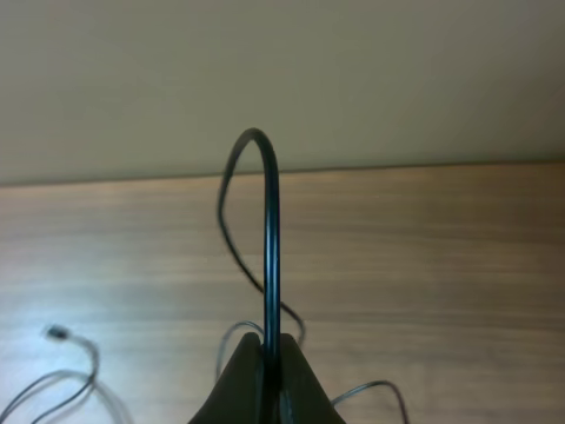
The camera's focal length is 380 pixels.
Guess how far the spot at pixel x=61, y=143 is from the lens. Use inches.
22.0 in
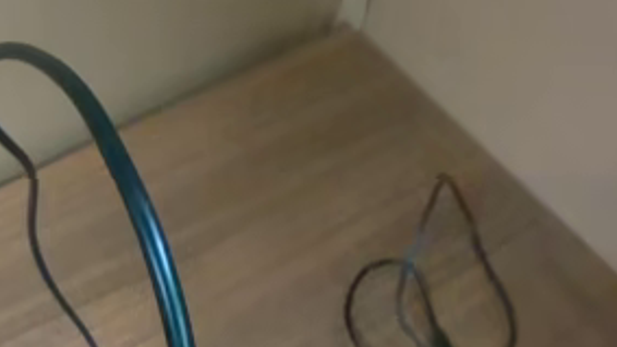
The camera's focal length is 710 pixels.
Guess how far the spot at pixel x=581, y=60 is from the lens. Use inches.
21.1 in
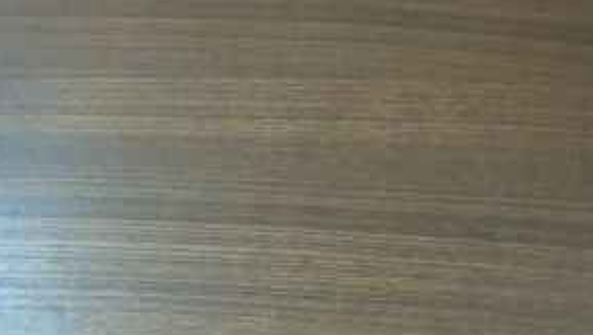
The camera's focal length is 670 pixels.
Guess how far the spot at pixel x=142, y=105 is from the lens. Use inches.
16.0 in
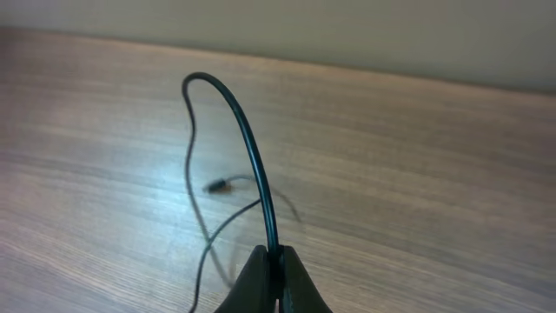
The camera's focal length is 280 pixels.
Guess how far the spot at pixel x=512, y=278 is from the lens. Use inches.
11.2 in
